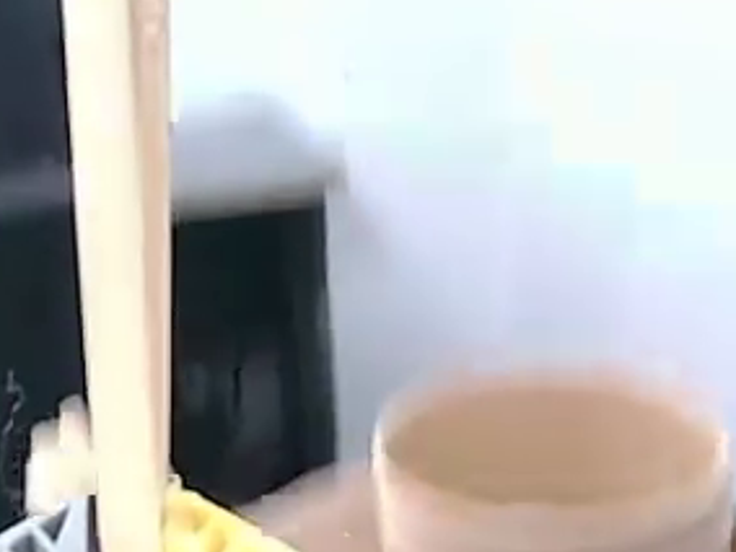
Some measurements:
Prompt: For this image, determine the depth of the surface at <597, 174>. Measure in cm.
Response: The range from the camera to the surface at <597, 174> is 117.8 centimeters.

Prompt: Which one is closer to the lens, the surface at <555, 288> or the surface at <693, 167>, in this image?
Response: Between the surface at <693, 167> and the surface at <555, 288>, the nearer to the camera turns out to be the surface at <693, 167>.

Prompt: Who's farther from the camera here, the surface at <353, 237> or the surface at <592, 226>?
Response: Ranking the surface at <353, 237> and the surface at <592, 226> by depth, the farther comes out as the surface at <353, 237>.

